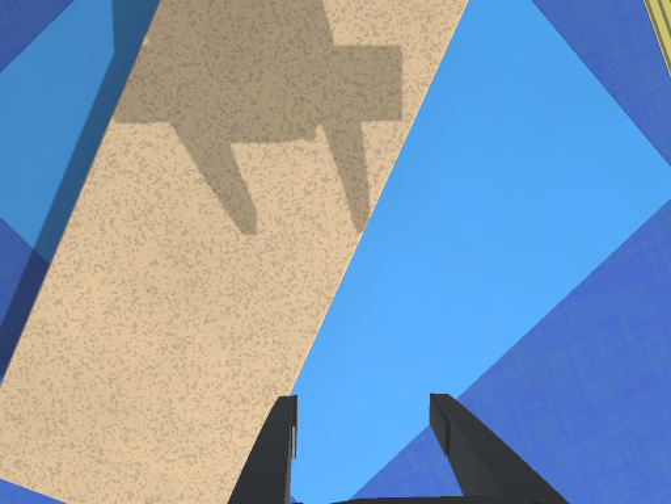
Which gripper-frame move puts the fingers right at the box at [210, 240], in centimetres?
5.3 cm left, 3.8 cm up and 7.7 cm forward
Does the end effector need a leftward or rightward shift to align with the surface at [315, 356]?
left
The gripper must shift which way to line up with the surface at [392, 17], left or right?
right
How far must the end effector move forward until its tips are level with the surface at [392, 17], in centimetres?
roughly 8.1 cm
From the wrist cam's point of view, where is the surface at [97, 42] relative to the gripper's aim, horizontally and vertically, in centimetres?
11.0 cm left and 12.3 cm up
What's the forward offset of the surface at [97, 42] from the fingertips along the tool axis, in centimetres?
roughly 13.2 cm
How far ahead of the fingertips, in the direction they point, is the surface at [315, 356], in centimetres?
roughly 13.0 cm
